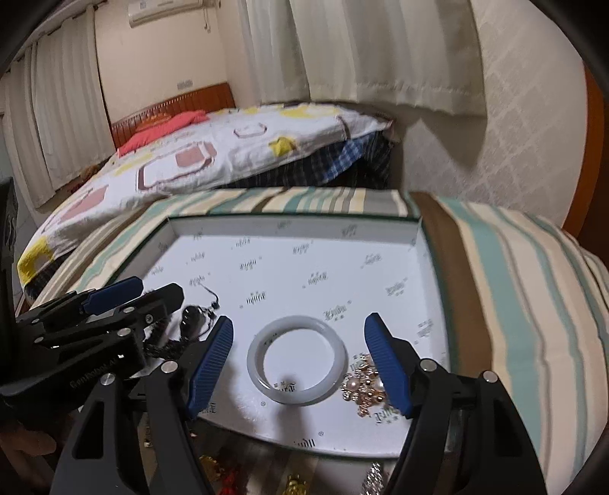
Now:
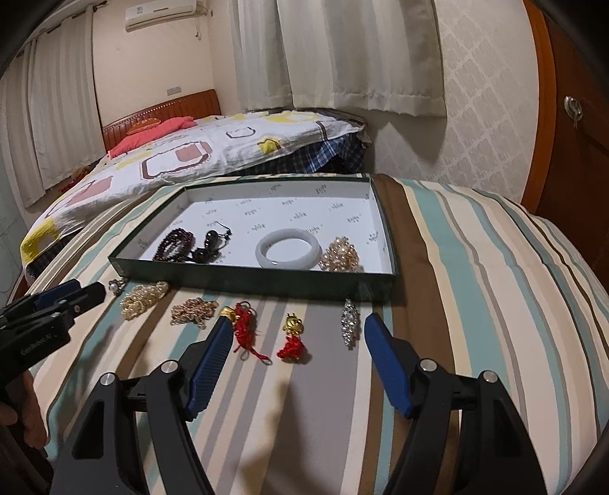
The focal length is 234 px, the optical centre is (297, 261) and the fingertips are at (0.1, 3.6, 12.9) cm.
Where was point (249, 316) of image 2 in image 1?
[236, 476]
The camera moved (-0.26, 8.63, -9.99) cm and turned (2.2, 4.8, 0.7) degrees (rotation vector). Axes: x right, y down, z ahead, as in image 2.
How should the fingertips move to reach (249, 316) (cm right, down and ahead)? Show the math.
Match in image 1: (236, 476)
Lens distortion: too large to triangulate
Depth ≈ 18.4 cm
Right of the camera ≈ -3.9 cm
Down from the camera ≈ 4.5 cm
Offset = (right, down, depth) - fingertips = (-3.9, 4.5, 18.4) - (0.1, 3.6, 12.9) = (-4.0, 0.9, 5.5) cm
Is that point where the fingertips would close? no
